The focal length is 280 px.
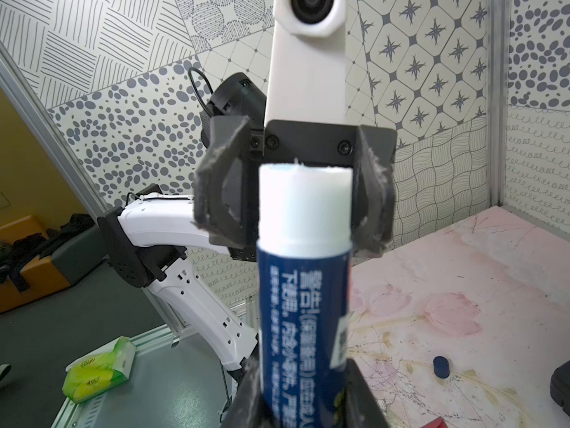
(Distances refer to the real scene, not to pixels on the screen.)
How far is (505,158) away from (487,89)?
7.36 inches

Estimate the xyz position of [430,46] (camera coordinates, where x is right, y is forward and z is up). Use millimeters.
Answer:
(343, 637, 366)

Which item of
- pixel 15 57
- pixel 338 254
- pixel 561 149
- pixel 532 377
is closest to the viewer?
pixel 338 254

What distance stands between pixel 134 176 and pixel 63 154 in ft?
0.43

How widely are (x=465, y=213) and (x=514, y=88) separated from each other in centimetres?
33.8

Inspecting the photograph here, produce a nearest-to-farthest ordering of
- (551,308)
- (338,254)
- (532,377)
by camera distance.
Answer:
1. (338,254)
2. (532,377)
3. (551,308)

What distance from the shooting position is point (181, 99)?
23.53 inches

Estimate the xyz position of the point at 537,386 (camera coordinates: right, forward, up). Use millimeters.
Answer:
(403, 417, -256)

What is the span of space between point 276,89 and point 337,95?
0.03 m

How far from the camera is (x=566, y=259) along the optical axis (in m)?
0.57

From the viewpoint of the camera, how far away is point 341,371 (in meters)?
0.07

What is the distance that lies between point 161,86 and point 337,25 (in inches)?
21.79

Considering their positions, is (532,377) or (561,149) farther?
(561,149)

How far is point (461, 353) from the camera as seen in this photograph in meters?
0.50

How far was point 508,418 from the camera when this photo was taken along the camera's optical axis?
0.40 meters

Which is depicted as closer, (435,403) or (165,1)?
(435,403)

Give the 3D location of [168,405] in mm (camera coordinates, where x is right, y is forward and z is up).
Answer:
(-259, 627, -398)

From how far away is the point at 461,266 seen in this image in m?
0.66

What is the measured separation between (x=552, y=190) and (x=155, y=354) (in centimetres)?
109.5

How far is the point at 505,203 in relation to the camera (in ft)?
2.61

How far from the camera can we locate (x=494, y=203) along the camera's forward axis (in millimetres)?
822

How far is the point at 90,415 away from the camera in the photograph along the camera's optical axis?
673 millimetres

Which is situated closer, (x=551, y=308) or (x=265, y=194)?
(x=265, y=194)
